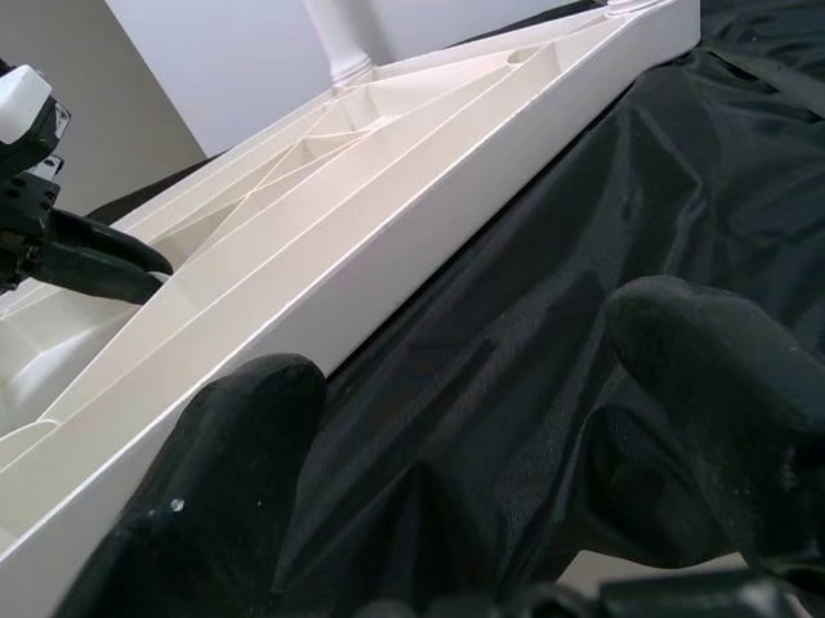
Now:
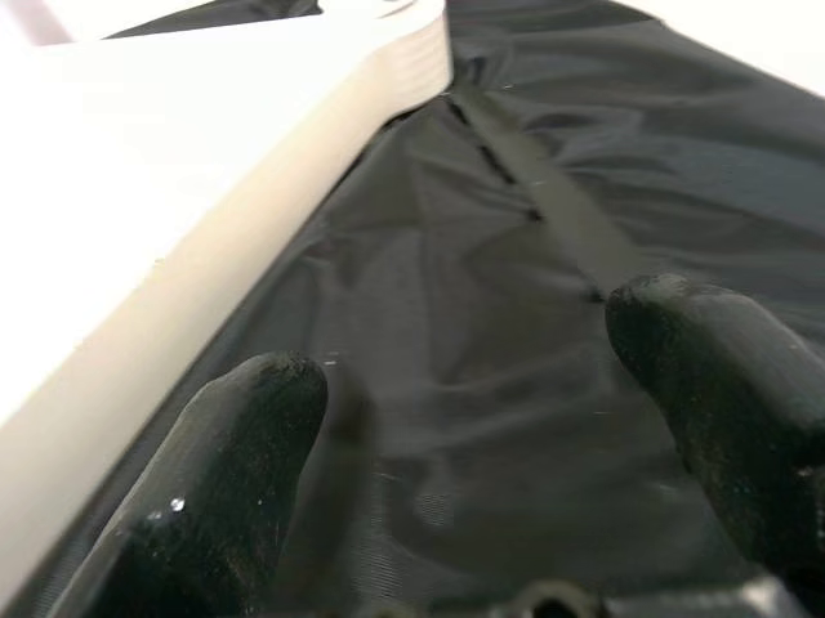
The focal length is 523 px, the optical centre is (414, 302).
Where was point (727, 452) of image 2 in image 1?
on the gripper
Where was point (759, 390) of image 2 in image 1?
on the gripper
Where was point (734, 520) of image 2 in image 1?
on the gripper
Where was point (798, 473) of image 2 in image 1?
on the gripper
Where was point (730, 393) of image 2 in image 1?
on the gripper
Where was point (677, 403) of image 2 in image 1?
on the gripper
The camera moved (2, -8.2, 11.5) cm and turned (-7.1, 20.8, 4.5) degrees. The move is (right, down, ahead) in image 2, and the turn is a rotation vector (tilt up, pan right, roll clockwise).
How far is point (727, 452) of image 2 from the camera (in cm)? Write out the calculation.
In image 1: it moves with the camera, so can't triangulate
Depth ≈ 6.8 cm
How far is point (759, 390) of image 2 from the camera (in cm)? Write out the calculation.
In image 1: it moves with the camera, so can't triangulate
Depth ≈ 6.2 cm
